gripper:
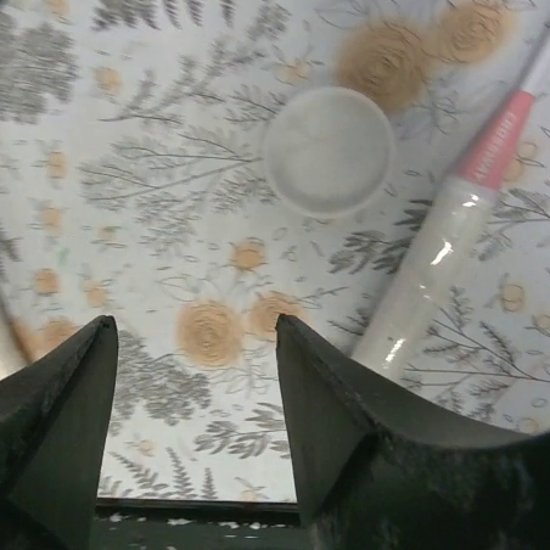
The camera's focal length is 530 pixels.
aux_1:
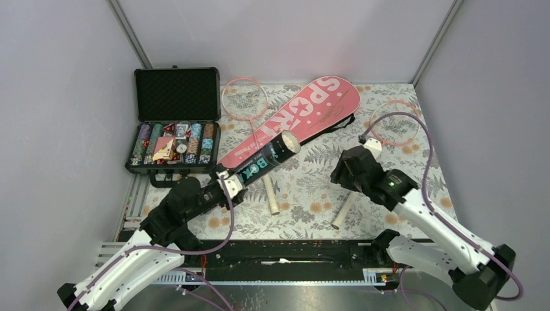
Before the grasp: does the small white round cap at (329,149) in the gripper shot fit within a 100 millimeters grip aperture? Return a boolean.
true
